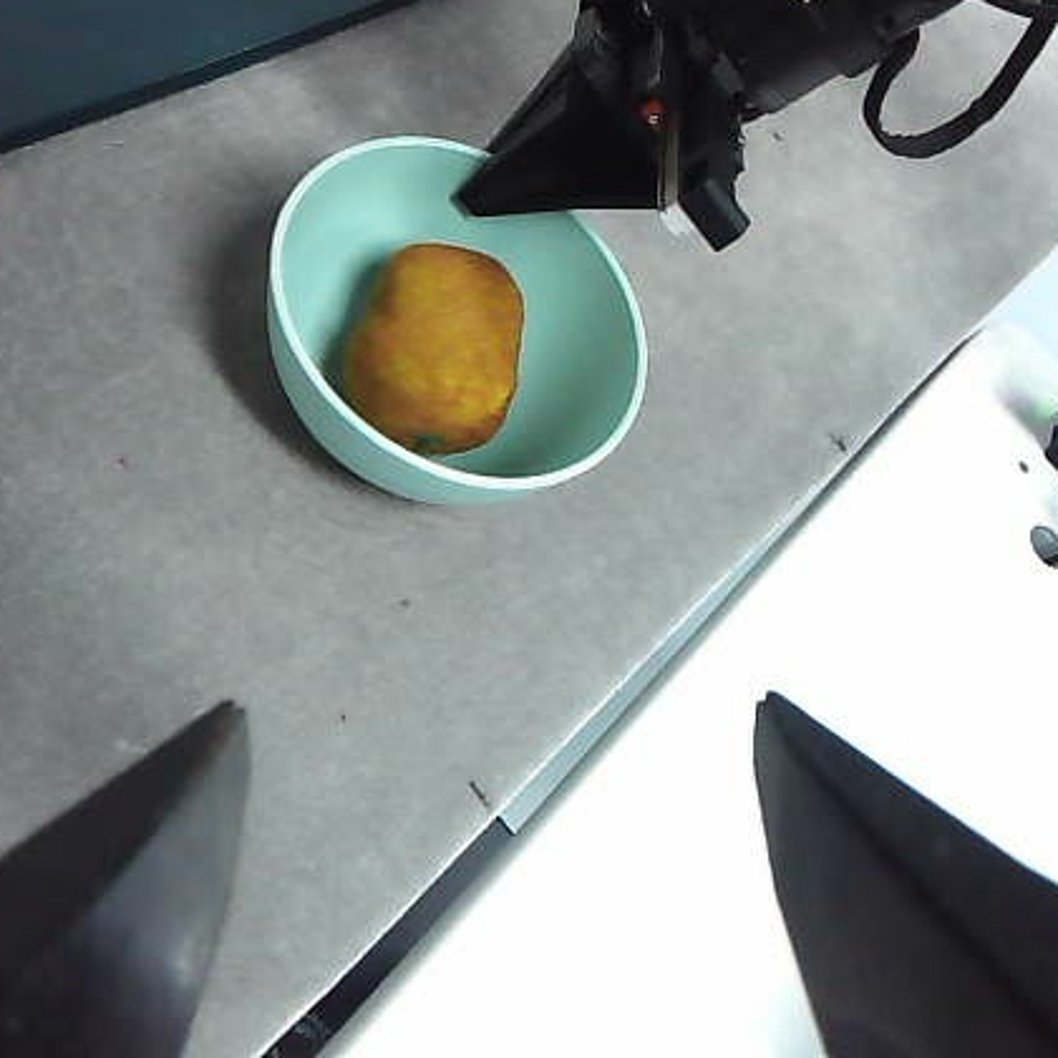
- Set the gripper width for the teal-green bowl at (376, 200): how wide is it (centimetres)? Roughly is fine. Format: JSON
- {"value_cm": 12}
